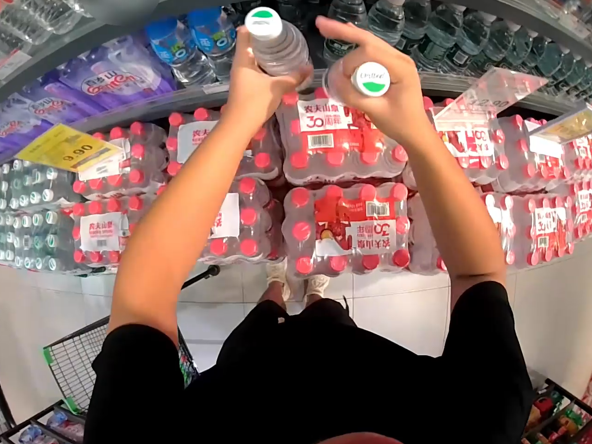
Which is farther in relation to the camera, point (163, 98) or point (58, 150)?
point (163, 98)

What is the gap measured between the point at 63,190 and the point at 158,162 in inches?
11.25

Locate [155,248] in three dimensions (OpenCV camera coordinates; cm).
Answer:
(-15.0, 2.9, 27.8)

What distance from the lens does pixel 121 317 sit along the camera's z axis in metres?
0.254

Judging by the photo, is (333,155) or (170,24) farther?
(333,155)

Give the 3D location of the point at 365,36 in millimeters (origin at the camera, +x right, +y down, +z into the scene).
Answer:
(72, -170, 218)

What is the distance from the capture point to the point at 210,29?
1.145 feet

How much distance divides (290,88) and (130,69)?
31.5 cm

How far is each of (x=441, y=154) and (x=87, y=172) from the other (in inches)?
28.26

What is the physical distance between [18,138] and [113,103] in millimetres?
410

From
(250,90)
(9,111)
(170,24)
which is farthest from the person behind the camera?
(9,111)

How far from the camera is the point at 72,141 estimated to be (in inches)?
15.46

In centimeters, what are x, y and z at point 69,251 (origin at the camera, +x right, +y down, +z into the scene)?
(-58.6, 8.2, 56.5)

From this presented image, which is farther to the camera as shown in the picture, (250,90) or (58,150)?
(58,150)

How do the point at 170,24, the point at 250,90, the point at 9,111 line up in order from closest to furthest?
the point at 250,90 → the point at 170,24 → the point at 9,111

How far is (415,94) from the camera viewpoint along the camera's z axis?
235 mm

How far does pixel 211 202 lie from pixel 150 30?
30.2 cm

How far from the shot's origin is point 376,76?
22.0cm

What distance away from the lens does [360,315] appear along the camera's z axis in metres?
1.598

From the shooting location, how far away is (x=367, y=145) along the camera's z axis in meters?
0.476

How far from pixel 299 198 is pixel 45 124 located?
66.7 centimetres

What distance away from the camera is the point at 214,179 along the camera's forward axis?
1.032 ft

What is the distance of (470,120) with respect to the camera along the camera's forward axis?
0.494 metres
